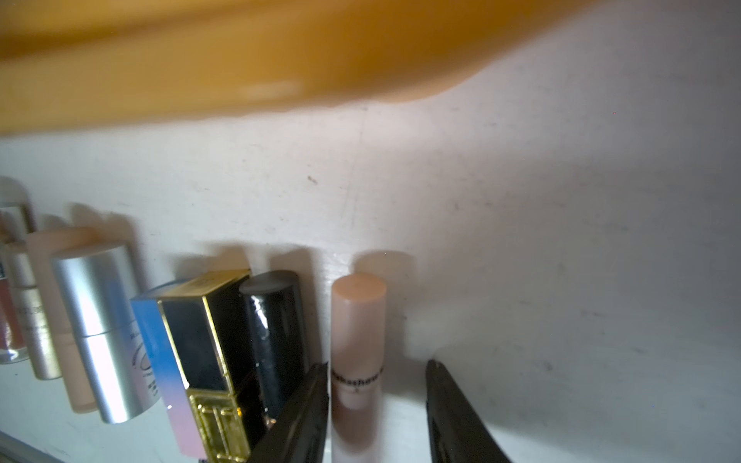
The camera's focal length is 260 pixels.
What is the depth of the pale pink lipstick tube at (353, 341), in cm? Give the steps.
True size ≈ 1.7 cm
Opposite edges: (331, 341), (384, 341)
Size in pixels = 384 - 331 = 53 px
Distance from the camera = focal length * true size / size in pixels = 260 * 1.7 / 53 = 8.3 cm
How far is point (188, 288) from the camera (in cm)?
9.6
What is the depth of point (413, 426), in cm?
10.4
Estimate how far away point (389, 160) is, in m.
0.082
